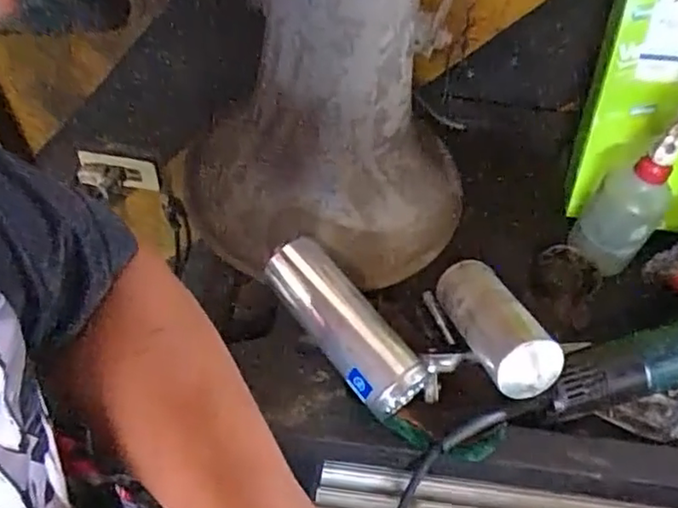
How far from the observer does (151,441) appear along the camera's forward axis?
0.31 metres

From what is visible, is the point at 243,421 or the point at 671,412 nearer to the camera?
the point at 243,421

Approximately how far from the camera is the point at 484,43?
0.74 m

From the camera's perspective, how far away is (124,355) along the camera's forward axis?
321 millimetres

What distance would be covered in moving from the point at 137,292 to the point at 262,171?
31.0 centimetres

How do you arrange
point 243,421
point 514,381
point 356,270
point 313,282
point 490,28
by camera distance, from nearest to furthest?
point 243,421, point 514,381, point 313,282, point 356,270, point 490,28

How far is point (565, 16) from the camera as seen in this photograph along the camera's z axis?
712mm

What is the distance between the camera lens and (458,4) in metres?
0.68

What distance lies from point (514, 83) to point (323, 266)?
1.266 ft

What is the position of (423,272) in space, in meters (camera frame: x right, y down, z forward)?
(0.087, 0.019, 0.652)

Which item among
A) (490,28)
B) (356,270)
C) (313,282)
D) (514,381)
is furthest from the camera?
(490,28)

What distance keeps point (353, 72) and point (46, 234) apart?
29.0 cm

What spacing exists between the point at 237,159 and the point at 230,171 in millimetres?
14

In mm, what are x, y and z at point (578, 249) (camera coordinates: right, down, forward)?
(255, -5, 676)

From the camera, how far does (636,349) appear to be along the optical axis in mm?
569

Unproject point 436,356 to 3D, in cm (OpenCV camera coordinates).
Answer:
(8.7, 9.2, 56.8)

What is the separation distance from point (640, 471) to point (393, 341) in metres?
0.24

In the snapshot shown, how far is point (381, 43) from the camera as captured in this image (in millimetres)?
507

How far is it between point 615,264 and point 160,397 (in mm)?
513

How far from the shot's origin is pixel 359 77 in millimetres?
520

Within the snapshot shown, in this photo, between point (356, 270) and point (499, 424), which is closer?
point (499, 424)

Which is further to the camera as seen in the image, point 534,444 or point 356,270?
point 356,270

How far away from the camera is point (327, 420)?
22.03 inches
